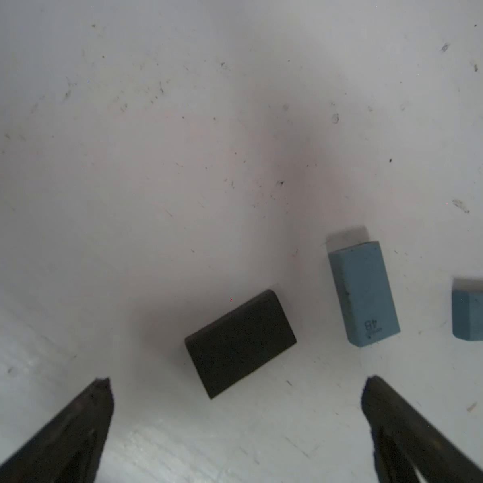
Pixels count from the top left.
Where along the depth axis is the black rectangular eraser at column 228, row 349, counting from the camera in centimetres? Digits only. 11.6
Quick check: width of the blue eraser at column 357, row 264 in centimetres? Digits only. 2.6
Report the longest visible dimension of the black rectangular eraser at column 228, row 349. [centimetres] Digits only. 4.4
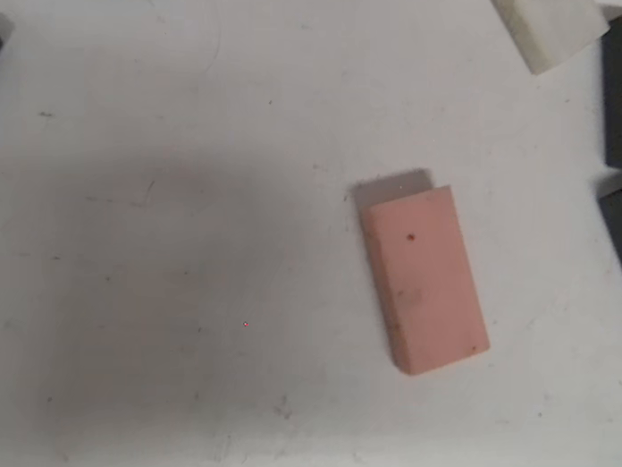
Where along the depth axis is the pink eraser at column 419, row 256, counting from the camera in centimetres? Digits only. 16.4
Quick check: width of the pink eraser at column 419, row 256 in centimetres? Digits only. 2.6
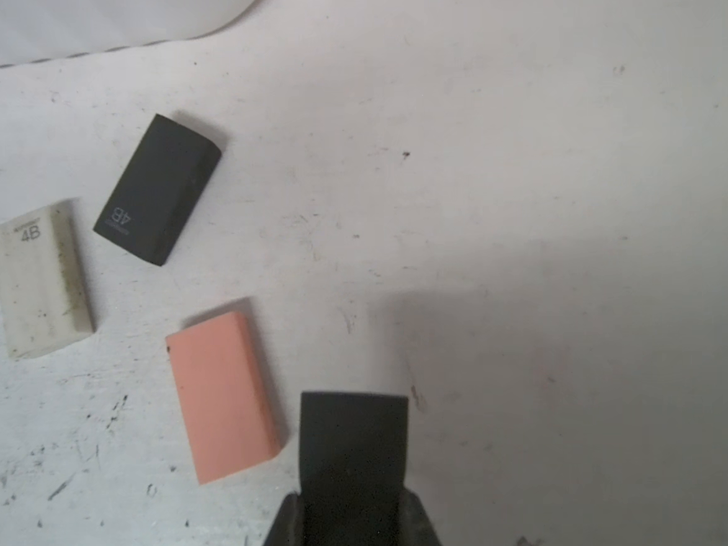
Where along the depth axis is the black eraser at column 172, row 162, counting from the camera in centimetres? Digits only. 14.5
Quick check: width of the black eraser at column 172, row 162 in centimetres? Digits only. 2.6
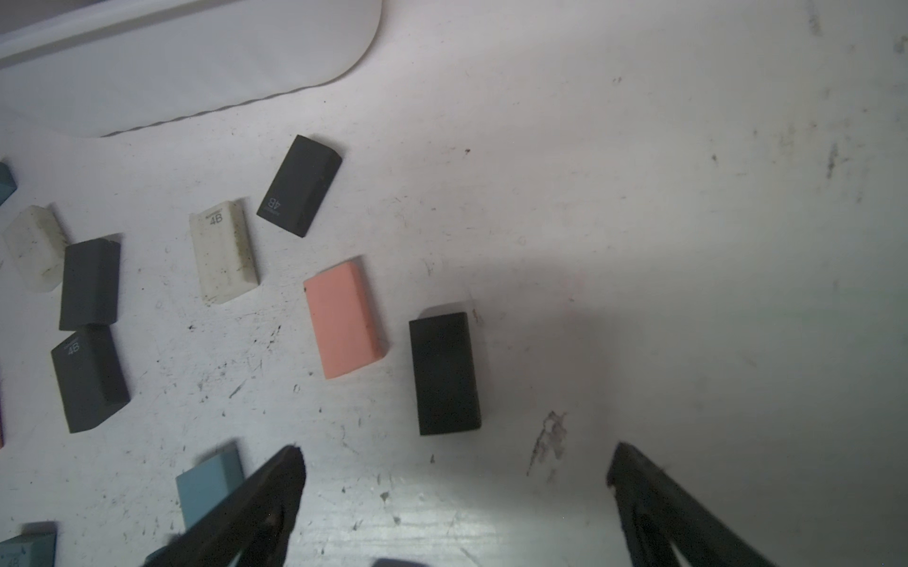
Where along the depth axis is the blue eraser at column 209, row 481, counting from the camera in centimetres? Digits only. 14.1
